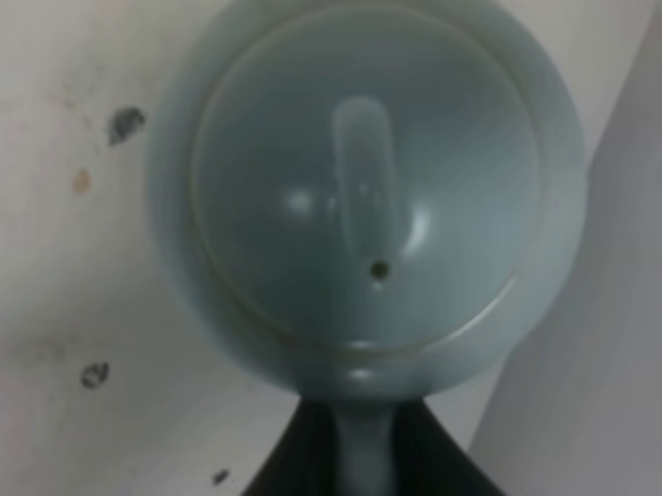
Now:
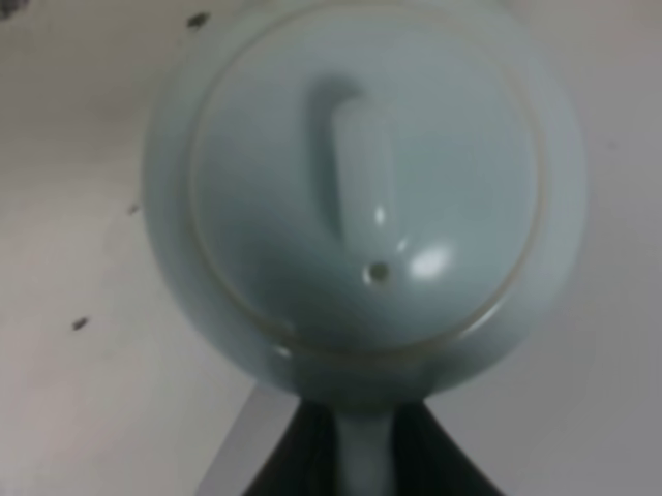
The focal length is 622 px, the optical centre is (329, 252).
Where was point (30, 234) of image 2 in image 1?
[161, 374]
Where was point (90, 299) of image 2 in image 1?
[229, 448]
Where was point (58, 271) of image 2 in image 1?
[193, 416]
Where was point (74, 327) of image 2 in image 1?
[214, 482]
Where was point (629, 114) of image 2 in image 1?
out of view
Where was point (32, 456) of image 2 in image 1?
out of view
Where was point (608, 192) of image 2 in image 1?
out of view
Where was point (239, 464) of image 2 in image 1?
out of view
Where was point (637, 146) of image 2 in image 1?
out of view
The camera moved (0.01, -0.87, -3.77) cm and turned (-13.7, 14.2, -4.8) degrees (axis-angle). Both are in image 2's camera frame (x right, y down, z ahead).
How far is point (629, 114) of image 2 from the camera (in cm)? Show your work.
In image 1: out of view, so can't triangulate
Depth by eye ≈ 40.1 cm
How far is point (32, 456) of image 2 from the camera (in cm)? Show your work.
In image 1: out of view, so can't triangulate
Depth by eye ≈ 35.6 cm
